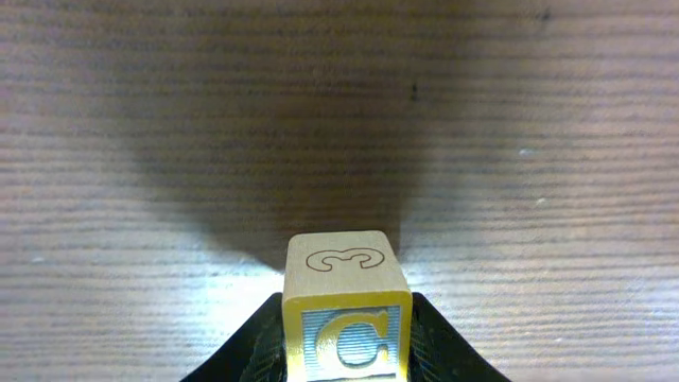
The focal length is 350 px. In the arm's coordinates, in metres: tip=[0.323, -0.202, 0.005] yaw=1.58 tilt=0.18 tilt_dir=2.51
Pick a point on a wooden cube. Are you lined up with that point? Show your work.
Wooden cube: at (347, 278)
Going straight down, the gripper lands at: (338, 313)
Gap right in the picture ≈ 0.001 m
Gap up in the picture ≈ 0.018 m
Picture right, in the arm's axes = (cos(yaw), sin(yaw)) = (cos(1.58), sin(1.58)) = (-0.009, 1.000)
Picture up, in the arm's axes = (-sin(yaw), cos(yaw)) = (-1.000, -0.009)
Move = gap right × picture right + gap up × picture up = 0.001 × (-0.009, 1.000) + 0.018 × (-1.000, -0.009) = (-0.018, 0.001) m
New position = tip + move = (0.323, -0.202) + (-0.018, 0.001) = (0.305, -0.201) m
Distance to move = √((-0.018)² + 0.001²) = 0.018 m
Lined up (within 0.02 m)? 0.018 < 0.02, so yes
